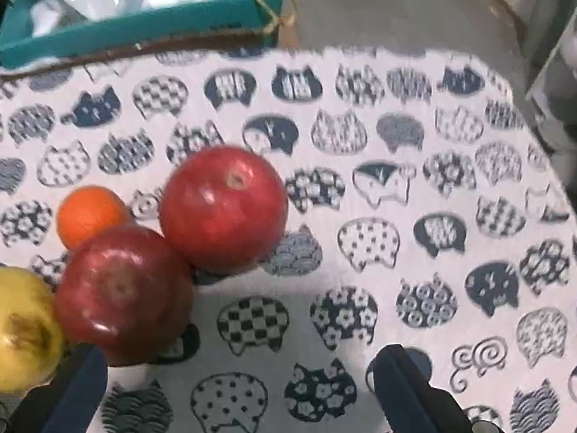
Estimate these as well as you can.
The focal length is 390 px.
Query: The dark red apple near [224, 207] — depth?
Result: Around 19.0 centimeters.
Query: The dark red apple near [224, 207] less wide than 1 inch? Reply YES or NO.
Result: NO.
